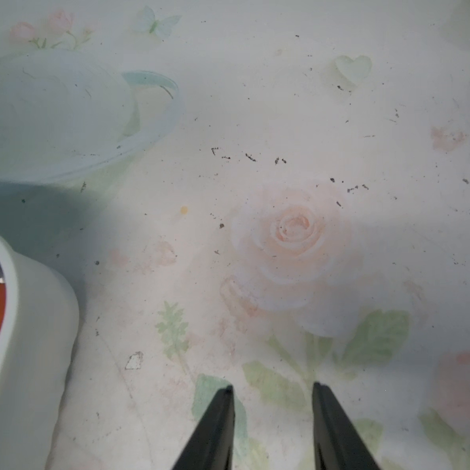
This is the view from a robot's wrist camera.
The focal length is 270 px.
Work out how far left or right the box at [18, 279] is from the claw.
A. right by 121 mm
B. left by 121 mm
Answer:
B. left by 121 mm
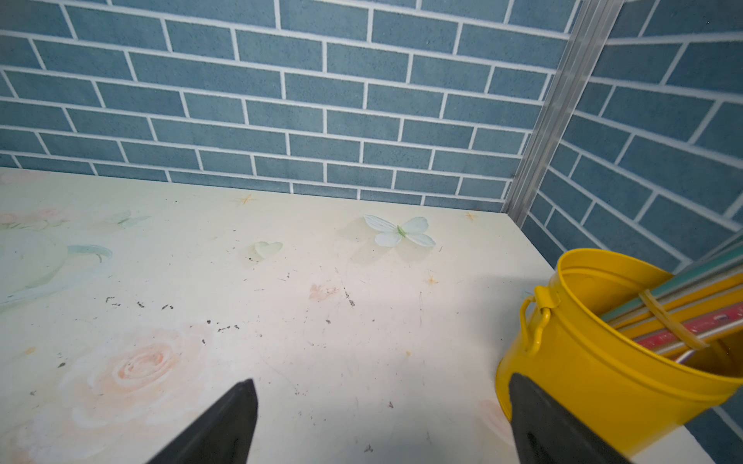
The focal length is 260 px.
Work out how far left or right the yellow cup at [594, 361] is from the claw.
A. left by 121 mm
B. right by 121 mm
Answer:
B. right by 121 mm
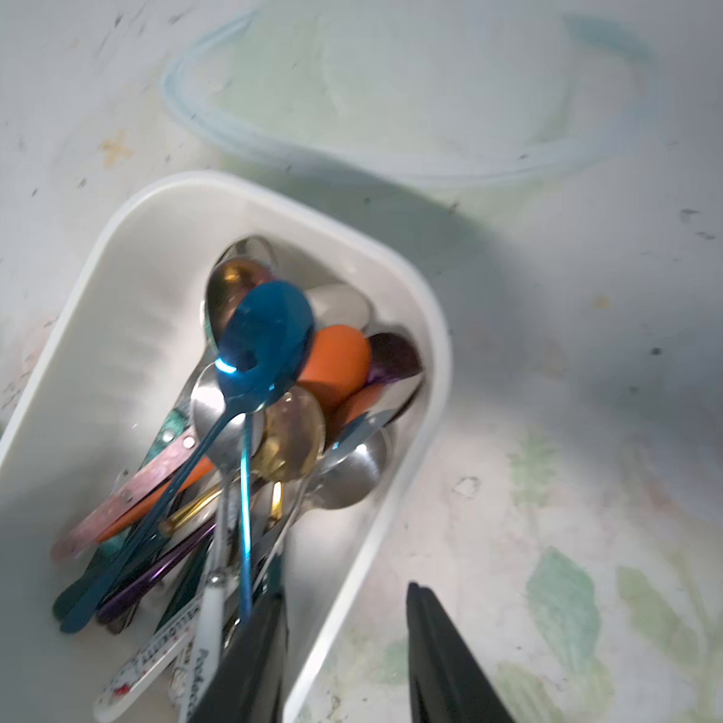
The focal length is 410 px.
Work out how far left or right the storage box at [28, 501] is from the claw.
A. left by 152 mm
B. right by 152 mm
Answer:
A. left by 152 mm
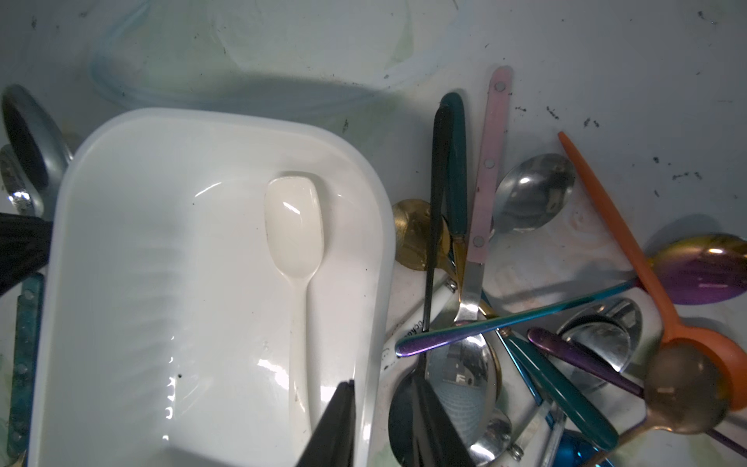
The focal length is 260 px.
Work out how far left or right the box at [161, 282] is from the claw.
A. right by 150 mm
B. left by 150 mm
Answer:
B. left by 150 mm
